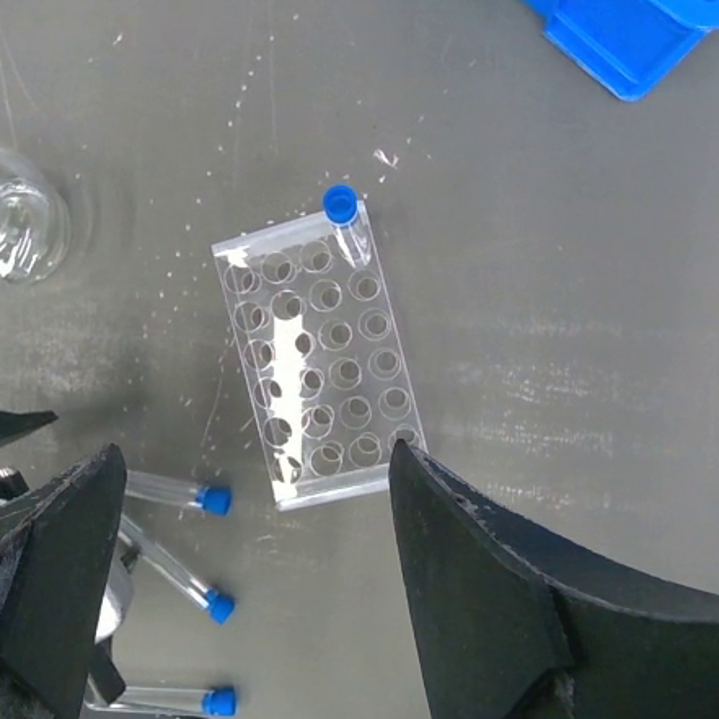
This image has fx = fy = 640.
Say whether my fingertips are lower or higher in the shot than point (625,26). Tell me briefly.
In the shot, the fingertips appear lower than point (625,26).
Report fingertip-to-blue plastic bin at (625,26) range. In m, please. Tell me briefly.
Close to 0.244 meters.
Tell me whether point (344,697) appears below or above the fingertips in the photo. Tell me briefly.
In the photo, point (344,697) is below the fingertips.
